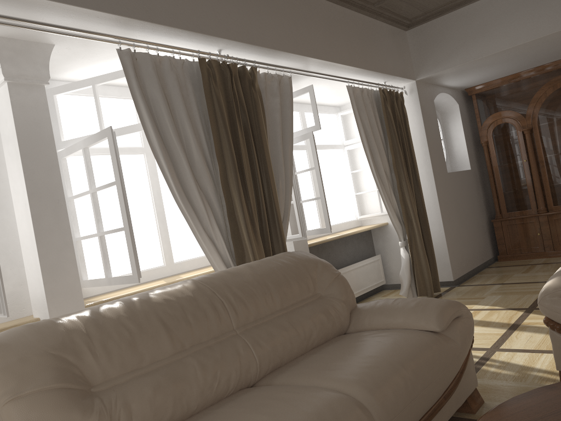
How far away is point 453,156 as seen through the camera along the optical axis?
252 inches

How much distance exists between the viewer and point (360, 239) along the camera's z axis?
5.71 meters

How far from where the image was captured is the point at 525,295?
436cm

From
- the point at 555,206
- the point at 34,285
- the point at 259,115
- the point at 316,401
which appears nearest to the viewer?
the point at 316,401

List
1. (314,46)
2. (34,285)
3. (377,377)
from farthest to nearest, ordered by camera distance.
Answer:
(314,46) → (34,285) → (377,377)

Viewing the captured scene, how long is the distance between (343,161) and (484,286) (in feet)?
6.98

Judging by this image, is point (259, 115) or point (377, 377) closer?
point (377, 377)

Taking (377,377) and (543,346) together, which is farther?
(543,346)

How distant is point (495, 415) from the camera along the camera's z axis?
4.83 feet

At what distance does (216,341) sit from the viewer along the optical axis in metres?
1.95

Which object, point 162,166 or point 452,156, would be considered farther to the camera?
point 452,156

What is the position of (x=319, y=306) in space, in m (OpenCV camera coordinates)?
(0.19, 0.48, 2.41)

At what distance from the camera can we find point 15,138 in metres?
2.61

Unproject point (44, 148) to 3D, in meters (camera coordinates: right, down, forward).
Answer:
(-1.31, -0.35, 2.70)

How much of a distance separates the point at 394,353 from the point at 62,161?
2.44 metres

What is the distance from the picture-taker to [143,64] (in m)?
2.86

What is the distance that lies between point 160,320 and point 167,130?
4.65 ft

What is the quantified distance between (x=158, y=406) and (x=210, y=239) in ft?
4.91

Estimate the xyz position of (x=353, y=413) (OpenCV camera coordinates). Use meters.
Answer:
(0.24, 0.67, 1.60)

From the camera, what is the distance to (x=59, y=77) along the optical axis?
3277 millimetres

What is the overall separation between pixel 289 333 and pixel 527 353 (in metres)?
1.72

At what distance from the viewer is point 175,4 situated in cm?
287

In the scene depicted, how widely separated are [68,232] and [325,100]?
3.53m
